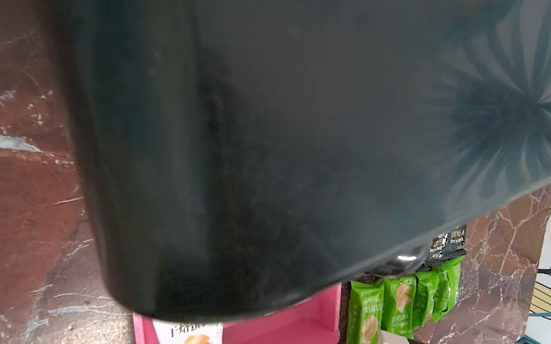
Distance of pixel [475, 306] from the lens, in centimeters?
50.8cm
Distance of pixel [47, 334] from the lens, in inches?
7.5in
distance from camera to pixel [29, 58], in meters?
0.180m
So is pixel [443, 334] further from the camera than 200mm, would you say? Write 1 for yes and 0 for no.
1
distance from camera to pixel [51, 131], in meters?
0.187m
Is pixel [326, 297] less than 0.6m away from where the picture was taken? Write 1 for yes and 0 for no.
1
